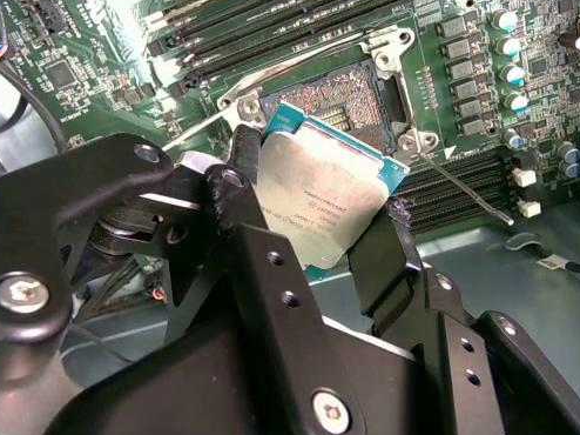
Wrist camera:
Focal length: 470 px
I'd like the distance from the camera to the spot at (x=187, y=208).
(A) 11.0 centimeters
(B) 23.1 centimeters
(A) 11.0 centimeters
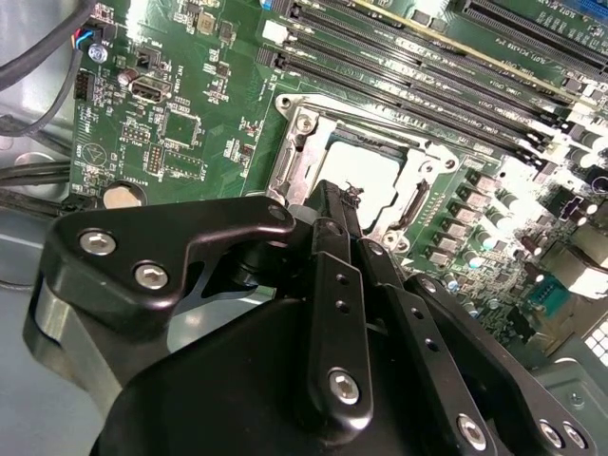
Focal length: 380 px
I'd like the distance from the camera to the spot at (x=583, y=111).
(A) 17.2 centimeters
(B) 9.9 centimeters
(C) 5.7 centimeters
(A) 17.2 centimeters
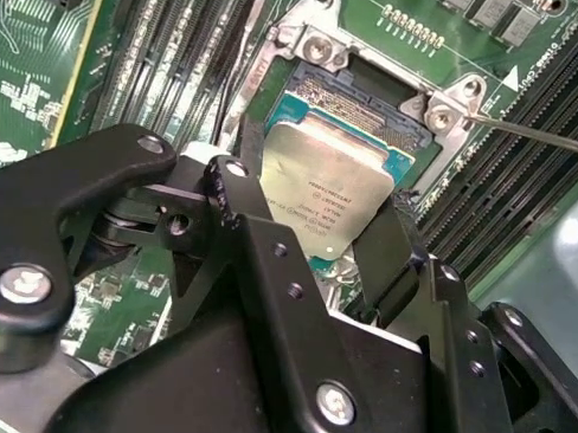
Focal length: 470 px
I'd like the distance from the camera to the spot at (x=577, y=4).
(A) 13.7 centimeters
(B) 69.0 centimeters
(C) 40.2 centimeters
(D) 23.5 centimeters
(A) 13.7 centimeters
